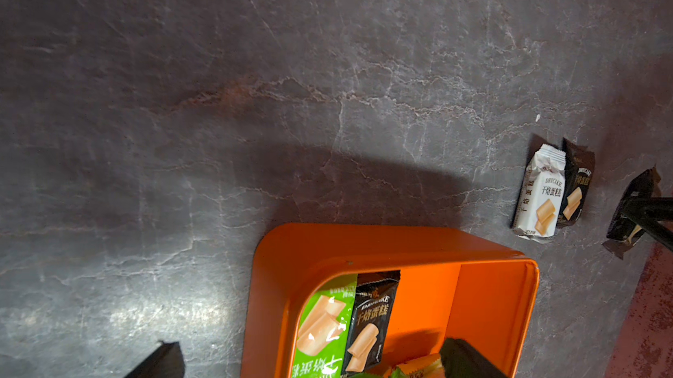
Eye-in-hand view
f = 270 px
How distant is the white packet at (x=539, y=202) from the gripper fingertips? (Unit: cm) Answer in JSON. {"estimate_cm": 27.0}
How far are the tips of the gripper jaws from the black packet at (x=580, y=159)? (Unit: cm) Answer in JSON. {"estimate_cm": 34.4}
